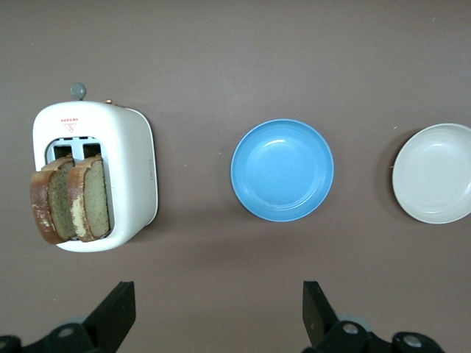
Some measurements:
If this photo were cut into a left photo and a right photo, which one, right or left, would the white toaster mostly fit into?
left

If the white toaster were pushed farther away from the gripper in the camera view, which side of the gripper would it end up on, right or left?
left

